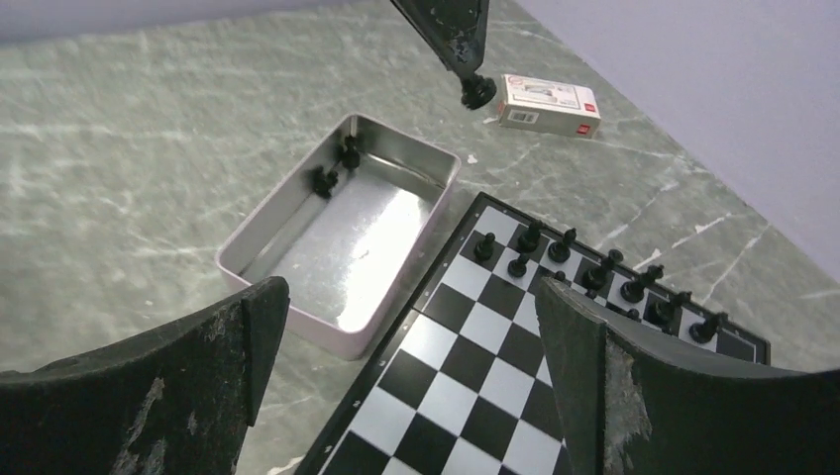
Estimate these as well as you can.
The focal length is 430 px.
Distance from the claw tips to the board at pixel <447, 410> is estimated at 171 millimetres.
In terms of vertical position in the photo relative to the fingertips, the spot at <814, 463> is further down.
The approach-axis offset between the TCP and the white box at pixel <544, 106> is 334 millimetres.
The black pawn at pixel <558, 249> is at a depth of 372 millimetres.
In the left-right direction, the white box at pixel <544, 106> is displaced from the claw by 133 millimetres to the right.
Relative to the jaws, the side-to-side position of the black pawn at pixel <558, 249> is 118 millimetres to the right.
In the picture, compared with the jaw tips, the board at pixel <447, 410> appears lower.
